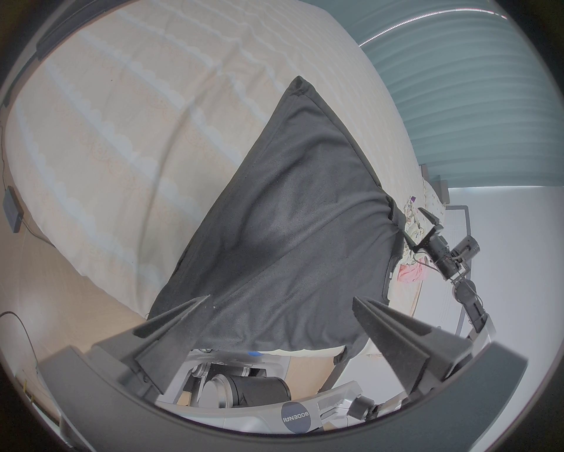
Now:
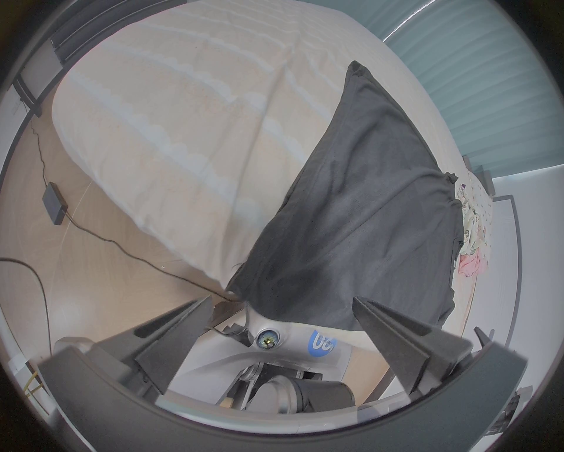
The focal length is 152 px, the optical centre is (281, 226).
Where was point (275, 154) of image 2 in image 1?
[170, 221]
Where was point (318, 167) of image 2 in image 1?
[212, 228]
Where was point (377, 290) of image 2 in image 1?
[278, 321]
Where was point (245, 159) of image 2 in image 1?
[143, 231]
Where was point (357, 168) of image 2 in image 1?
[261, 219]
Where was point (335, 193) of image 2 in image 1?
[229, 251]
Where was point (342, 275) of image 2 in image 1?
[237, 316]
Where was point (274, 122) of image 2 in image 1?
[171, 184]
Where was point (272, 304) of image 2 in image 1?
hidden
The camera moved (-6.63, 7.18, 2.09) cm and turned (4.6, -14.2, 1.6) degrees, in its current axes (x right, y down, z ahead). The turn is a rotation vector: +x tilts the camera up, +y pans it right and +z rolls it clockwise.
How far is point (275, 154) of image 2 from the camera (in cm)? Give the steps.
Same point in image 1: (170, 221)
Lens distortion: too large to triangulate
Depth by eye ≈ 12.7 cm
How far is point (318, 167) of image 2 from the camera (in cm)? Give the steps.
Same point in image 1: (212, 228)
Lens distortion: small
Without the rotation = (212, 228) rotated by (-4.6, 14.2, -1.6) degrees = (254, 241)
Shift in y = 241 − 167 = 74 px
Pixels from centre = 241 − 226 = 15 px
Depth = (focal length × move down − pixels from centre × move ahead) ÷ shift = (152 × 7.18 − 15 × 2.09) ÷ 74 = (1091.36 − 31.35) ÷ 74 = 1060.01 ÷ 74 = 14.3 cm
